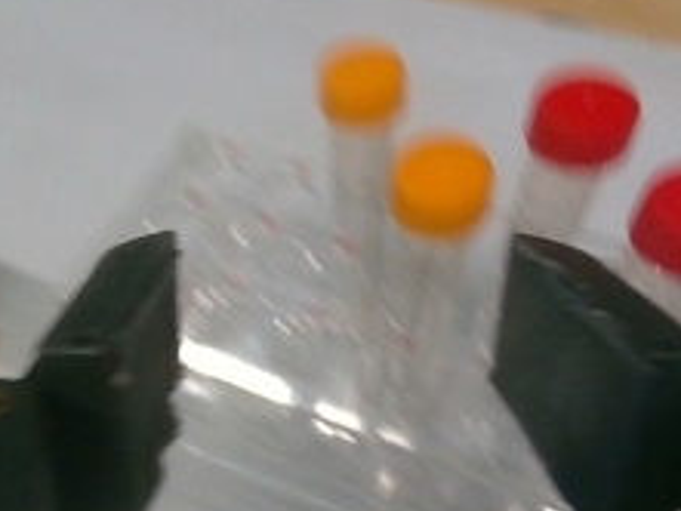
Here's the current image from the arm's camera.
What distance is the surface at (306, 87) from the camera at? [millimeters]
Approx. 344mm
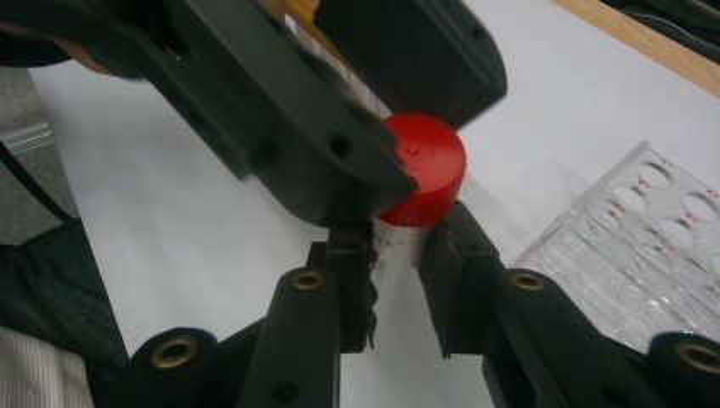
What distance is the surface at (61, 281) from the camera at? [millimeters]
Approx. 286mm
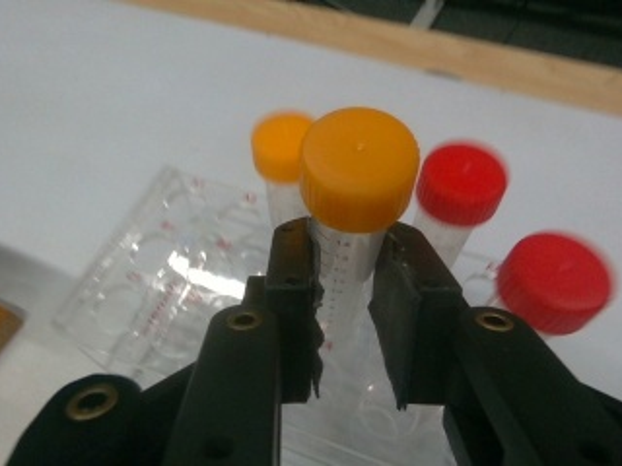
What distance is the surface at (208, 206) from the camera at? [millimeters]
Approx. 171mm
